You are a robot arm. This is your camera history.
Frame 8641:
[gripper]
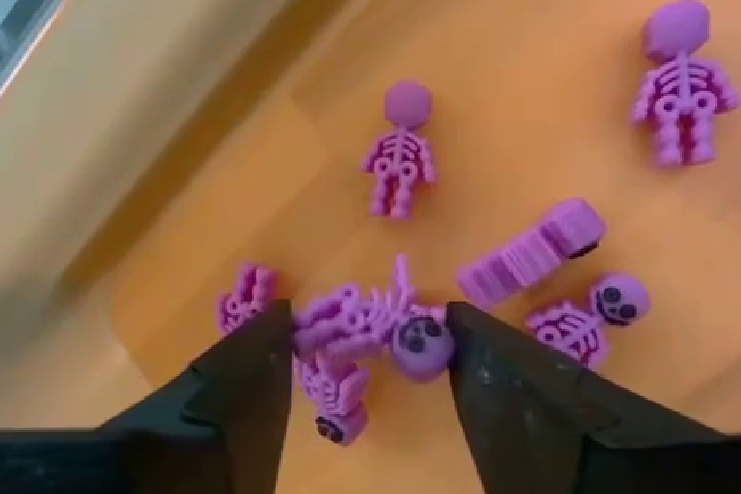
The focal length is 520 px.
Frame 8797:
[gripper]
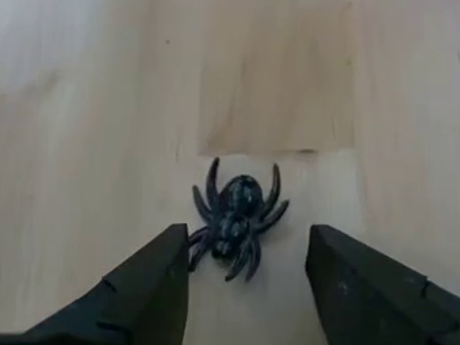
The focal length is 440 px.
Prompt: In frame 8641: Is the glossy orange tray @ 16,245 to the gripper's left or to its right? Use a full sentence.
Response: Relative to my fingers, the glossy orange tray @ 16,245 is on my left.

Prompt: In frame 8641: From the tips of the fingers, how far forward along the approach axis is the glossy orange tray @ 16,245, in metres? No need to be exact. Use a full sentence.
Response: The along-axis distance from the fingertips to the glossy orange tray @ 16,245 works out to 0.03 m.

